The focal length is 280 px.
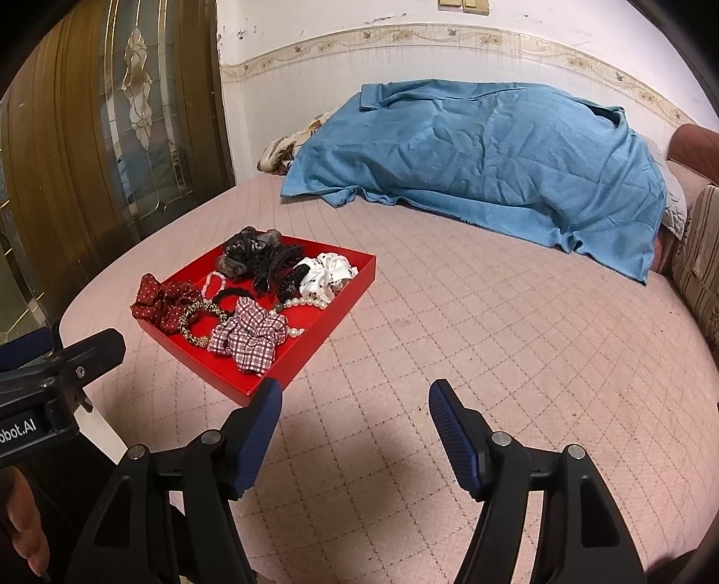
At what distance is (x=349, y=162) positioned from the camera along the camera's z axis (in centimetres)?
61.4

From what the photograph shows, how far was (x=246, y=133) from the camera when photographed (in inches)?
41.67

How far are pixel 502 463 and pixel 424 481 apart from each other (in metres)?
0.133

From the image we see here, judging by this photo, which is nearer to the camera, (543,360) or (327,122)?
(543,360)

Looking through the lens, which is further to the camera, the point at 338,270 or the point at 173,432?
the point at 338,270

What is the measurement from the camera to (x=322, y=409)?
0.219 meters

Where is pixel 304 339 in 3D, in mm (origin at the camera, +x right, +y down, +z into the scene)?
(-45, 27, 243)

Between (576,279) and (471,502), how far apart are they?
1.371 feet

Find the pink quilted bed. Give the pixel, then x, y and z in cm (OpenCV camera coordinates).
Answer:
(450, 315), at (11.1, 0.6, 31.1)

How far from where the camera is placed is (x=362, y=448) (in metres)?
0.191

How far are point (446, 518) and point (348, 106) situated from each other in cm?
100.7

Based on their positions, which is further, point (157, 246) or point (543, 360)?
point (157, 246)

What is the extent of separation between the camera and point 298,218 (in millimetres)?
548

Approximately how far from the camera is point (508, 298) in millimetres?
332

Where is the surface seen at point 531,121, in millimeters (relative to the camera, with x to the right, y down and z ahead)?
(387, -414, 406)

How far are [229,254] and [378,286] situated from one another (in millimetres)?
202

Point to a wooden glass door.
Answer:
(113,135)

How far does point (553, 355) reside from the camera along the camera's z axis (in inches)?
9.98

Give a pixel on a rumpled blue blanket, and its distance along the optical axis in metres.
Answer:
(472, 162), 0.495 metres

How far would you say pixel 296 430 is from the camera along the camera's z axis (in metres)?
0.203
